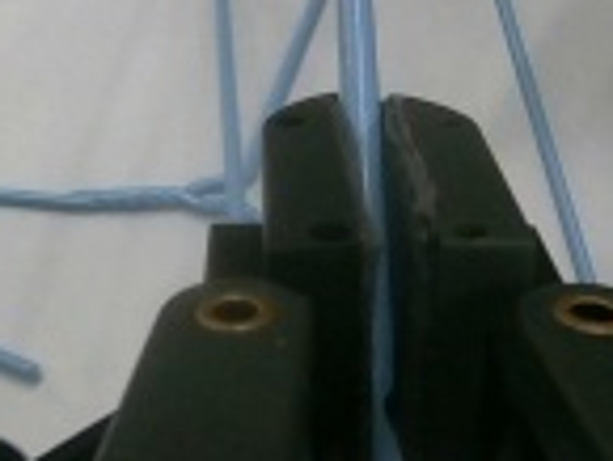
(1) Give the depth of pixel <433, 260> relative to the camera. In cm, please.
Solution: 8.5 cm or so.
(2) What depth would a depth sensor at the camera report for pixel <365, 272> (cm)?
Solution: 8.8 cm from the camera.
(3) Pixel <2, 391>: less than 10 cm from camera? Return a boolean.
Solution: False
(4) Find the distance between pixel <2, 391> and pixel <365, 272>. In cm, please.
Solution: 17.2 cm or so.
